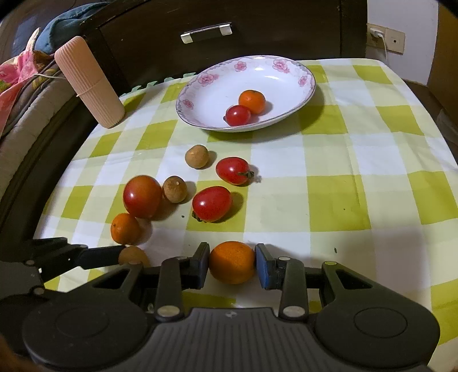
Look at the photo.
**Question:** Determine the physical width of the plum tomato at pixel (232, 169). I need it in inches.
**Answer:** 1.1

